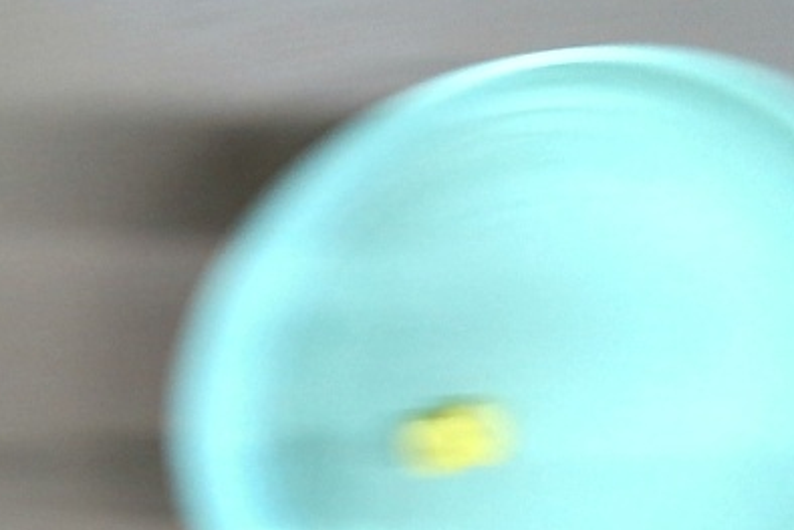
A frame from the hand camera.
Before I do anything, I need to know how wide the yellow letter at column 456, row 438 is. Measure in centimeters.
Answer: That'd be about 2.0 centimeters.
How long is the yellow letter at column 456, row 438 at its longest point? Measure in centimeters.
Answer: 3.5 centimeters end to end.
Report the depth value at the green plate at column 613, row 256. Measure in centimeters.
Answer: Looks like 21.3 centimeters.
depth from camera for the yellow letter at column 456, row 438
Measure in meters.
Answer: 0.225 meters from the camera.
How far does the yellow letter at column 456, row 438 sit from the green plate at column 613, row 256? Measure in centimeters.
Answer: My estimate is 6.7 centimeters.
